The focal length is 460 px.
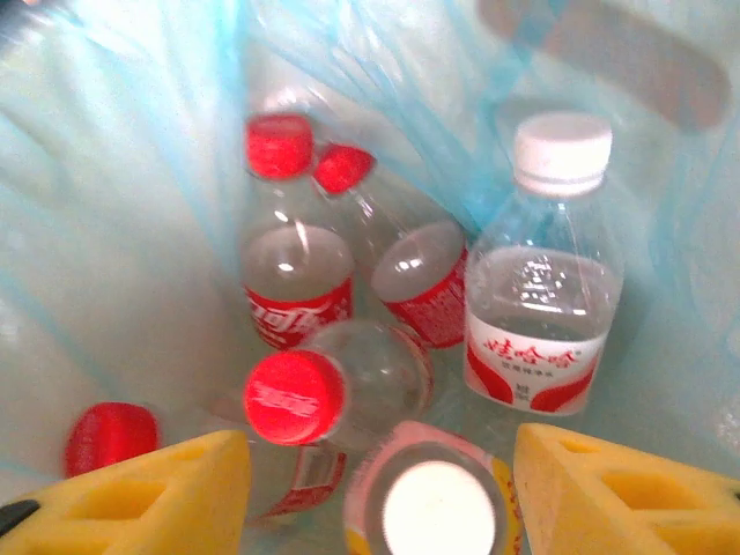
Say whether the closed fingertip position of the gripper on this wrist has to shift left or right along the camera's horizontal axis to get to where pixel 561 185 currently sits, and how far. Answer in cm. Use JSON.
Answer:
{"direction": "right", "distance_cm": 6.2}

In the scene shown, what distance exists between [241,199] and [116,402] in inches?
3.63

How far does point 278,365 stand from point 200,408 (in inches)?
3.41

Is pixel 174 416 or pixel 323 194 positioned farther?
pixel 323 194

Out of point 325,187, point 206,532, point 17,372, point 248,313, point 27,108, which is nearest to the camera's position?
point 206,532

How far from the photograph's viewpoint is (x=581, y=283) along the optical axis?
16.9 cm

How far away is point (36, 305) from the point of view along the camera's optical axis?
6.08 inches

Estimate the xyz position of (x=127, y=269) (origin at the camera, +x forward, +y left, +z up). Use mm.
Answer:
(177, 94, 5)

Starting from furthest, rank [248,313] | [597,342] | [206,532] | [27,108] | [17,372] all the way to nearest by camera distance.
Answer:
[248,313]
[597,342]
[17,372]
[27,108]
[206,532]

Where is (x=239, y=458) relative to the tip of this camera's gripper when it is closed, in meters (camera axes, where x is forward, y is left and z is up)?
(-0.005, 0.027, 0.000)

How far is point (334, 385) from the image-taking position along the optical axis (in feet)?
0.48

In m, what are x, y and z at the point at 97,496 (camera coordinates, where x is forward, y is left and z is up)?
(0.068, 0.041, -0.032)

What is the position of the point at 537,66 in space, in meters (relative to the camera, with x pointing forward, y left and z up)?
(0.170, -0.063, 0.081)

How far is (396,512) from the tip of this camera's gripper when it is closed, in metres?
0.04

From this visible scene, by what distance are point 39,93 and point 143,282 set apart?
0.08 m

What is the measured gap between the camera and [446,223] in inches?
9.48

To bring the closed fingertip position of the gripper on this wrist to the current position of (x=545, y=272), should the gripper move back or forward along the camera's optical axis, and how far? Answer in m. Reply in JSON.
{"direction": "forward", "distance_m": 0.080}

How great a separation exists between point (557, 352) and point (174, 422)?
0.16m

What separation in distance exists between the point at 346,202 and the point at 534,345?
109 millimetres

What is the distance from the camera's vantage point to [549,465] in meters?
0.07

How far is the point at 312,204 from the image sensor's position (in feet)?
0.71

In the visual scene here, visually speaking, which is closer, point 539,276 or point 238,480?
point 238,480

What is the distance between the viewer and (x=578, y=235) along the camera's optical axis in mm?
162

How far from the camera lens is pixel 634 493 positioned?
71mm

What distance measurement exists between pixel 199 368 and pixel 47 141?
0.399 feet

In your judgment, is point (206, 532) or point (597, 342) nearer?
point (206, 532)

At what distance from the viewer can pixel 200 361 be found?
0.22 metres
